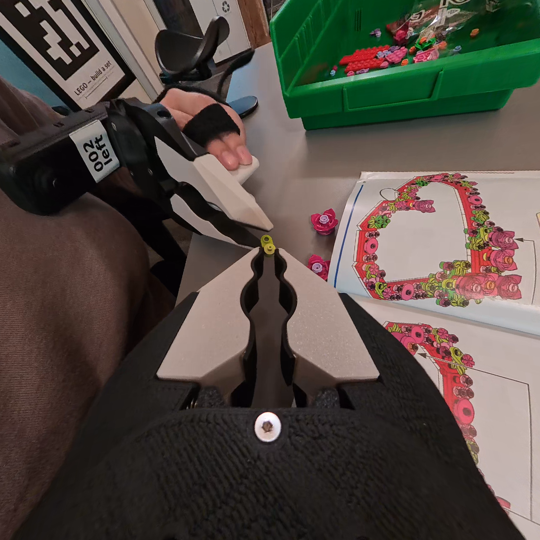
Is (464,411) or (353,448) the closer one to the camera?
(353,448)

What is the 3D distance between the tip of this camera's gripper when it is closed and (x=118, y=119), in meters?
0.15

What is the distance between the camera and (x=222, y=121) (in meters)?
0.16

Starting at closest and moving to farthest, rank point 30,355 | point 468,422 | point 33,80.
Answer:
point 468,422 → point 30,355 → point 33,80

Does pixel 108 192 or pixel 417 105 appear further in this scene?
pixel 108 192

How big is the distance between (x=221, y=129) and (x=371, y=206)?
0.12 m

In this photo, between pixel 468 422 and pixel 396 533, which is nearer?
pixel 396 533

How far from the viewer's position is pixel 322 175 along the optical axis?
23.5 centimetres

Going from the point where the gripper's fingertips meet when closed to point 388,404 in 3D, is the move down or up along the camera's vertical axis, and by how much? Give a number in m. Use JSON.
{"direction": "down", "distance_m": 0.048}

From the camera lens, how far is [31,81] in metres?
1.07

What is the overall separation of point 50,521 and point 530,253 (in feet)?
0.69

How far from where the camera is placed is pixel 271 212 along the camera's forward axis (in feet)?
0.76

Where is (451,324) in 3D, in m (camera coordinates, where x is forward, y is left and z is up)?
(0.132, -0.106, -0.032)

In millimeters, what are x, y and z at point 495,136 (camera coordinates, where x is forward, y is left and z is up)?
(192, -191, 113)

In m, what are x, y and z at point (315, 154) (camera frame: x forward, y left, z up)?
(0.256, -0.052, 0.131)

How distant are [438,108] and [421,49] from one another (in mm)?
128

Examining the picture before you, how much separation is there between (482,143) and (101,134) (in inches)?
12.42

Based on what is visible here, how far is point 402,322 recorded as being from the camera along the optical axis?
0.14m

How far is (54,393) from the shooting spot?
0.458 ft

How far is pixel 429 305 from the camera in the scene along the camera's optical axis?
140 mm

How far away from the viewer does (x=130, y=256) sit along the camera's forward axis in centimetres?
22.1

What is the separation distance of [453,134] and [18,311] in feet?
1.19

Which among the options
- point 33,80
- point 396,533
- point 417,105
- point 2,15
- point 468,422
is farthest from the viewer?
point 33,80

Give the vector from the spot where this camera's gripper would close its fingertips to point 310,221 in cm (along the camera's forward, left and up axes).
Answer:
(5.7, -3.7, 3.1)

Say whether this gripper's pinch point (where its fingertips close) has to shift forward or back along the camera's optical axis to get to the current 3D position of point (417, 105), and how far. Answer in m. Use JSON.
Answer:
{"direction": "forward", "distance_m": 0.062}

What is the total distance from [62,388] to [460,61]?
36.5 centimetres

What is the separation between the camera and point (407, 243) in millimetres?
149
